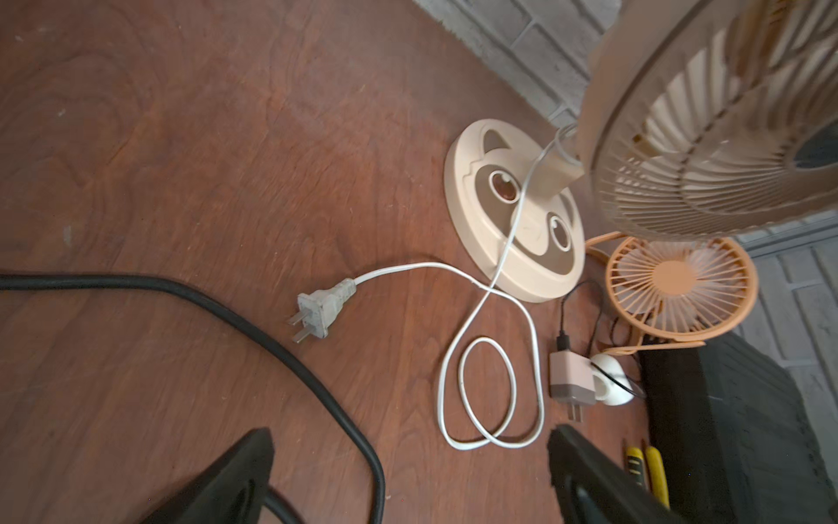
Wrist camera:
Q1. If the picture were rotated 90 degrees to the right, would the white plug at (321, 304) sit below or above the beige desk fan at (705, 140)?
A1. Above

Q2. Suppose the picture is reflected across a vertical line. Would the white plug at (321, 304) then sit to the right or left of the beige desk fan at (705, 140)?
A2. Right

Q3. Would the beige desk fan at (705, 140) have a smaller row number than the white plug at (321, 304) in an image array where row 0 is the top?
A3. Yes

